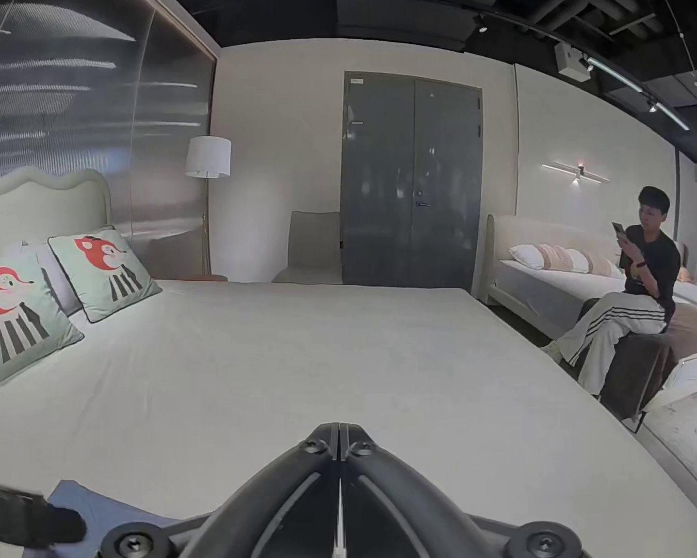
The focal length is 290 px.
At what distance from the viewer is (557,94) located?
2480mm

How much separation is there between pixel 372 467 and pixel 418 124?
3.122m

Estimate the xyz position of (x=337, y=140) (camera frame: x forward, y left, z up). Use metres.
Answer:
(2.684, 0.104, 1.358)

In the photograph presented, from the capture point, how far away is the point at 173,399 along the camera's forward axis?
46.8 cm

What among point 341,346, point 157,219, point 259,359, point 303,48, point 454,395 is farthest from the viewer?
point 303,48

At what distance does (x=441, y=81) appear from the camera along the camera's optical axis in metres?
2.541

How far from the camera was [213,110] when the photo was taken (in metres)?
2.561

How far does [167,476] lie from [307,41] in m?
3.495

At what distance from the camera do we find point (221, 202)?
2.743 m

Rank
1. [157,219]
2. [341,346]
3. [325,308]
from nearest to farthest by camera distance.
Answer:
[341,346]
[325,308]
[157,219]

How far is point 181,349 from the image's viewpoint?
0.673 metres

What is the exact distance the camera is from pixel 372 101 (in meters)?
2.599

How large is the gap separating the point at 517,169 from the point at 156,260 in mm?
3551

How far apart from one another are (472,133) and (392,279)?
1.782 metres

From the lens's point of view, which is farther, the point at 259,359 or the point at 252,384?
the point at 259,359

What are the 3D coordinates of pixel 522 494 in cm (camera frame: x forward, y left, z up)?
(28.7, -24.7, -29.6)

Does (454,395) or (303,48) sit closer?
(454,395)

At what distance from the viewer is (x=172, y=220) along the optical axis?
7.140 ft

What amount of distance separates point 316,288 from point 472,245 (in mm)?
2238

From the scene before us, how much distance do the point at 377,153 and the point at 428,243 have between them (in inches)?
41.26

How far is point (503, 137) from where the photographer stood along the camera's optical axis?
2.663 meters

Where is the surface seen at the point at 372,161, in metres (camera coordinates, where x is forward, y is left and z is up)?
(2.741, -0.237, 1.153)

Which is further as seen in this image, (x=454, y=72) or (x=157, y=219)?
(x=454, y=72)
